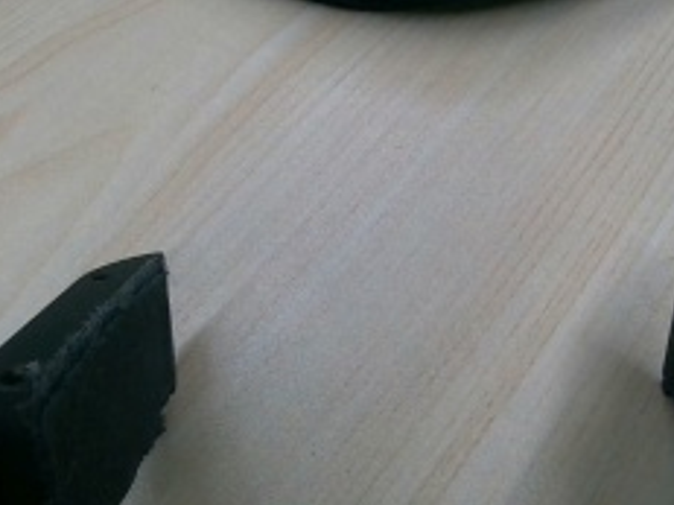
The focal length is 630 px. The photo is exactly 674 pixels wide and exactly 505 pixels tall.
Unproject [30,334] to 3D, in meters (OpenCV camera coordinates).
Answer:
(-0.032, 0.009, 0.068)

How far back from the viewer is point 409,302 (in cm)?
11.1

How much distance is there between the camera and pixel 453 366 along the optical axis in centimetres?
10.5

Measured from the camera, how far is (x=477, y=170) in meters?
0.123

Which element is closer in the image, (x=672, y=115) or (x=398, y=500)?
(x=398, y=500)

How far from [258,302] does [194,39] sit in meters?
0.066

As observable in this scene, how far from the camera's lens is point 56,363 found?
6.3 cm

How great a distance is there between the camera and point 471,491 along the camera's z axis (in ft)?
0.314

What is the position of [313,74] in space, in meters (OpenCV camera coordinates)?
(-0.005, -0.038, 0.136)

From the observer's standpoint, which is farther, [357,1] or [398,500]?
[357,1]

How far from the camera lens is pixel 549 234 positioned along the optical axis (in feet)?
0.381

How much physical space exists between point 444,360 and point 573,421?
2.3 centimetres

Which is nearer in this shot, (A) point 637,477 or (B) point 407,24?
(A) point 637,477

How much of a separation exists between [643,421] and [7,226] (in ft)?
0.385

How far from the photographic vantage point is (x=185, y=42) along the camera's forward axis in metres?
0.141

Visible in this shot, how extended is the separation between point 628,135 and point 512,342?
5.3cm

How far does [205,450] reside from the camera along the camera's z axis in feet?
0.328

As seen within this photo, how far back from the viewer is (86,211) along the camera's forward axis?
121 mm

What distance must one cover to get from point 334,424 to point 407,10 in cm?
9.5

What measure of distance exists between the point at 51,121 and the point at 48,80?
0.012m

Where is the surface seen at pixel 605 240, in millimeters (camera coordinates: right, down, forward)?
(50, -2, 115)
